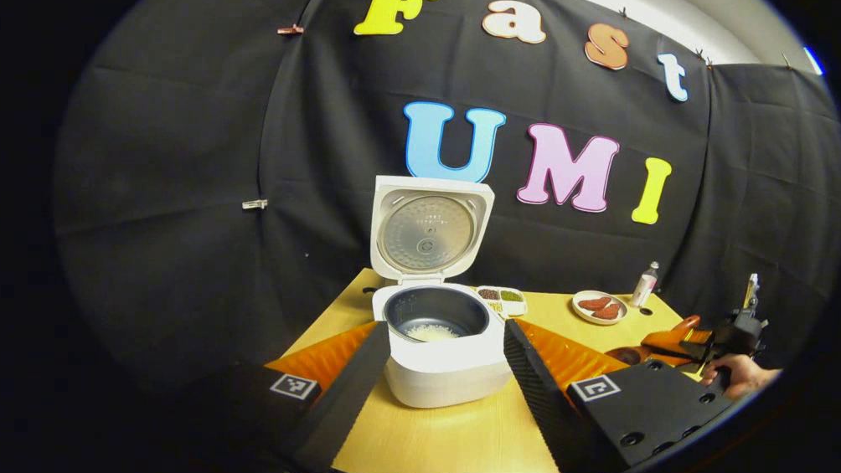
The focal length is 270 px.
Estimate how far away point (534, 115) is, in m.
0.805
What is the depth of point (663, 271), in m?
0.931
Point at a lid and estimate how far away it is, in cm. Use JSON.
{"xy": [430, 211], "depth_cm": 51.1}
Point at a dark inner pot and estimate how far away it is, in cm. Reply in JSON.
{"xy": [430, 305], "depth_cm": 54.7}
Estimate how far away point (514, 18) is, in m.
0.729
